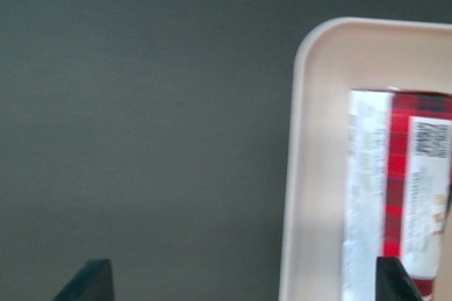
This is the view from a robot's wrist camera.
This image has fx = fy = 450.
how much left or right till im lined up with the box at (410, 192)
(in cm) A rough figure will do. From here, 8 cm right.
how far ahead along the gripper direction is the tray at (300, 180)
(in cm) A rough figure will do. Approximately 15 cm.
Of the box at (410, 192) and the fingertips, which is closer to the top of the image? The box at (410, 192) is closer to the top edge than the fingertips.
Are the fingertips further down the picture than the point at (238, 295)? No.
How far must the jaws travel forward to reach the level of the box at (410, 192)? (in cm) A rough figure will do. The box at (410, 192) is 6 cm ahead.
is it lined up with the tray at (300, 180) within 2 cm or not no
